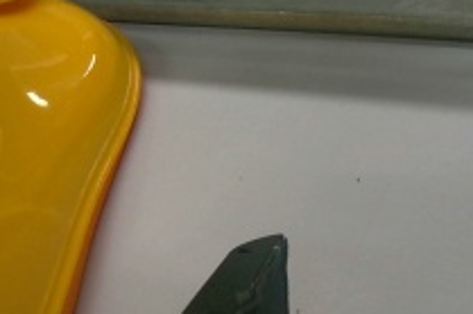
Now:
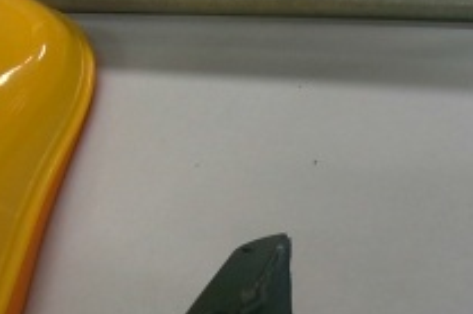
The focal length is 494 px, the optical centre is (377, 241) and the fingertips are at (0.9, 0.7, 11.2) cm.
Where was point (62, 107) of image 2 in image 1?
[111, 116]
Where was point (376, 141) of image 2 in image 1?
[415, 159]
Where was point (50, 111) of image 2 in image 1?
[100, 120]
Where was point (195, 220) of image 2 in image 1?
[238, 232]
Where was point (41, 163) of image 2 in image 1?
[92, 172]
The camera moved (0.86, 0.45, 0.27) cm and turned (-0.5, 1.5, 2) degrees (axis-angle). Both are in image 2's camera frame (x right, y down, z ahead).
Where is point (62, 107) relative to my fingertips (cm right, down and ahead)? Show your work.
Match in image 1: (111, 116)
Lens distortion: small
With the camera's turn undone = (111, 116) rotated by (0.5, -1.5, -2) degrees = (89, 119)
Shift in x = 89 - 62 = 27 px
Pixels from centre = 89 - 377 = -288 px
Depth = (focal length * move right - pixels from centre * move ahead) / shift = (494 * 0.86 - (-288) * 0.27) / 27 = (424.84 - (-77.76)) / 27 = 502.6 / 27 = 18.6 cm
Right of the camera = (x - centre x) * depth / focal length = (62 - 377) * 18.6 / 494 = -11.9 cm
Down from the camera = (y - centre y) * depth / focal length = (107 - 241) * 18.6 / 494 = -5.0 cm
Offset = (right, down, depth) - fingertips = (-11.9, -5.0, 18.6) - (0.9, 0.7, 11.2) = (-12.8, -5.7, 7.4) cm
Would the fingertips close on that exact spot? no
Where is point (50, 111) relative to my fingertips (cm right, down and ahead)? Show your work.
Match in image 1: (100, 120)
Lens distortion: small
With the camera's turn undone = (100, 120) rotated by (0.5, -1.5, -2) degrees = (78, 124)
Shift in x = 78 - 50 = 28 px
Pixels from centre = 78 - 377 = -299 px
Depth = (focal length * move right - pixels from centre * move ahead) / shift = (494 * 0.86 - (-299) * 0.27) / 28 = (424.84 - (-80.73)) / 28 = 505.57 / 28 = 18.1 cm
Right of the camera = (x - centre x) * depth / focal length = (50 - 377) * 18.1 / 494 = -12.0 cm
Down from the camera = (y - centre y) * depth / focal length = (111 - 241) * 18.1 / 494 = -4.8 cm
Offset = (right, down, depth) - fingertips = (-12.0, -4.8, 18.1) - (0.9, 0.7, 11.2) = (-12.9, -5.5, 6.9) cm
Would the fingertips close on that exact spot? no
